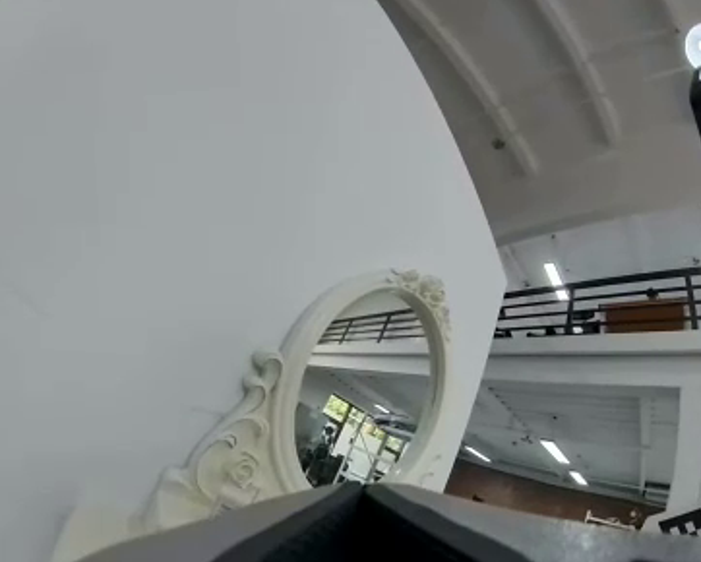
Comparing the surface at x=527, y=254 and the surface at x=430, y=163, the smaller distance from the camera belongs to the surface at x=430, y=163.
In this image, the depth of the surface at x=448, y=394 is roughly 33 inches.
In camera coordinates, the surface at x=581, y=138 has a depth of 151 inches.
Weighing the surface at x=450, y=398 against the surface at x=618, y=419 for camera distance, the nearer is the surface at x=450, y=398.
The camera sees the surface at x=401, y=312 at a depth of 33 inches.
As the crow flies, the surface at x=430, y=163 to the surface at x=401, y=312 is 24 inches.
